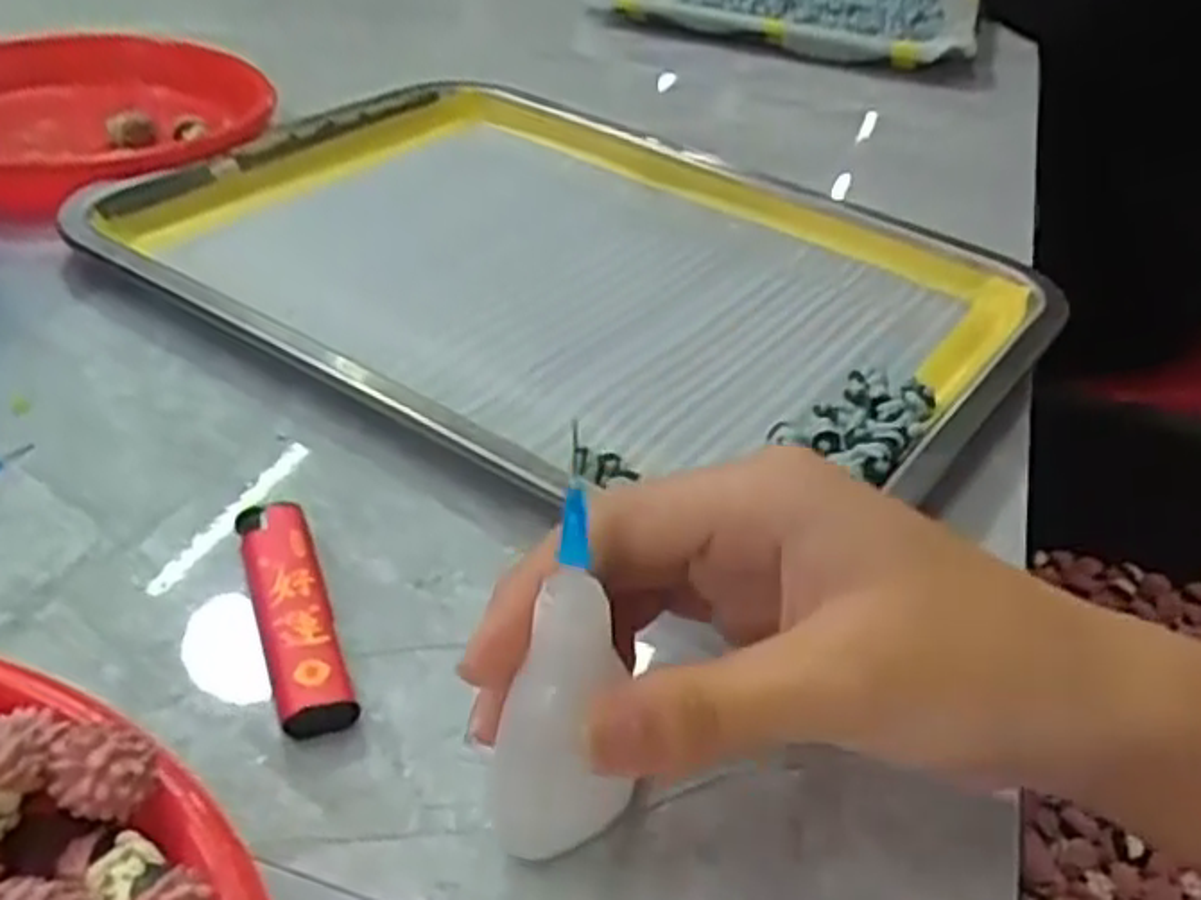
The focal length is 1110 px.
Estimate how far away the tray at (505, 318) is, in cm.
44.1
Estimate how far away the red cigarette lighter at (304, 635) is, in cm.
29.0
